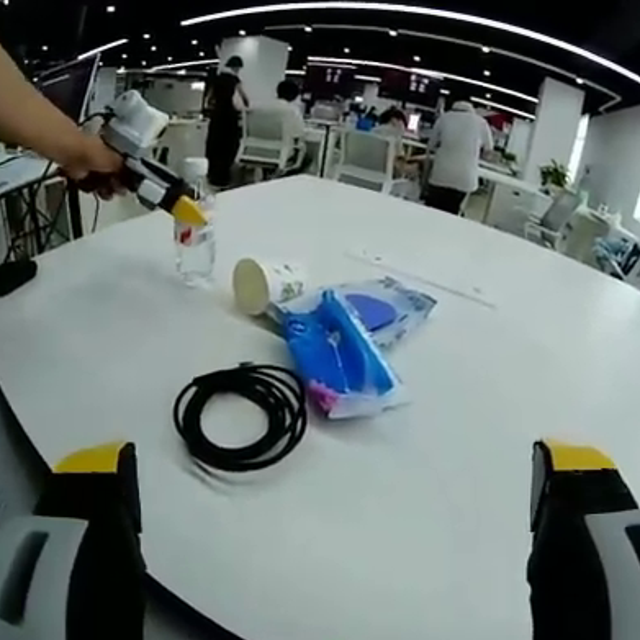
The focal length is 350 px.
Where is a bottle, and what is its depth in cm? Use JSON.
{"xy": [197, 239], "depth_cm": 43.4}
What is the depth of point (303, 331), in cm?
36.3
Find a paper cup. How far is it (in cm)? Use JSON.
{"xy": [262, 283], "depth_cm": 40.3}
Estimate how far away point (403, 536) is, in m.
0.21
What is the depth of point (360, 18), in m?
4.08
